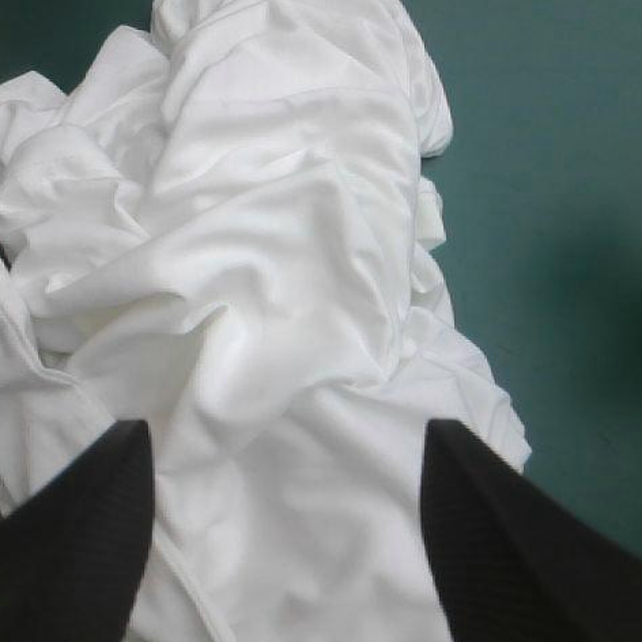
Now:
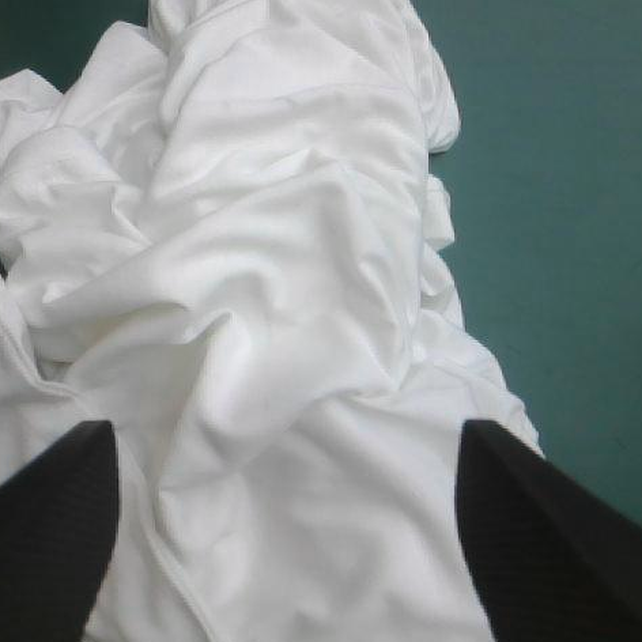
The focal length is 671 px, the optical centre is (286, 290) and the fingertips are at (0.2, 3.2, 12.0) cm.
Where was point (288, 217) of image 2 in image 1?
[284, 214]
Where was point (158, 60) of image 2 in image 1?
[160, 63]
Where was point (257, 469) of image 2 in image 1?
[251, 456]
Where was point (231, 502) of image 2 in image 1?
[226, 487]
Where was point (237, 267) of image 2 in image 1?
[234, 260]
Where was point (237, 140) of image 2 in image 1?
[235, 140]
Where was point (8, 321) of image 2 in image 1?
[12, 310]
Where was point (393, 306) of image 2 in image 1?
[384, 300]
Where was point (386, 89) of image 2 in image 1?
[381, 93]
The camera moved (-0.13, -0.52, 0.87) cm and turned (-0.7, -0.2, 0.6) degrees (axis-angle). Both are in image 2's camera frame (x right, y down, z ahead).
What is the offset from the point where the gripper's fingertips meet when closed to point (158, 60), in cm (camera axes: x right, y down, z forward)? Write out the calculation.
In image 1: (160, 63)
Lens distortion: small
Corrected for the turn = (160, 63) rotated by (0.7, 0.2, -0.6) degrees = (159, 55)
Disparity in y = 55 - 60 = -5 px, too small to triangulate
Estimated depth ≈ 28.0 cm
Right of the camera = (x - centre x) * depth / focal length = (158 - 286) * 28.0 / 671 = -5.3 cm
Down from the camera = (y - centre y) * depth / focal length = (60 - 290) * 28.0 / 671 = -9.6 cm
From the fingertips = (right, down, depth) - fingertips = (-5.3, -9.6, 28.0) - (0.2, 3.2, 12.0) = (-5.5, -12.8, 16.0) cm
Would closing now pinch that exact spot? no
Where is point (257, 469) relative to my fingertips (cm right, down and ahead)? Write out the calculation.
In image 1: (251, 456)
Lens distortion: small
Corrected for the turn = (251, 456) rotated by (0.7, 0.2, -0.6) degrees = (255, 448)
Disparity in y = 448 - 469 = -21 px
Pixels from centre = 448 - 290 = 158 px
Depth = (focal length * move down - pixels from centre * move ahead) / disparity = (671 * (-0.52) - 158 * 0.87) / (-21) = (-348.92 - 137.46) / (-21) = -486.38 / (-21) = 23.2 cm
Right of the camera = (x - centre x) * depth / focal length = (257 - 286) * 23.2 / 671 = -1.0 cm
Down from the camera = (y - centre y) * depth / focal length = (469 - 290) * 23.2 / 671 = 6.2 cm
From the fingertips = (right, down, depth) - fingertips = (-1.0, 6.2, 23.2) - (0.2, 3.2, 12.0) = (-1.2, 3.0, 11.2) cm
Would closing now pinch that exact spot? no
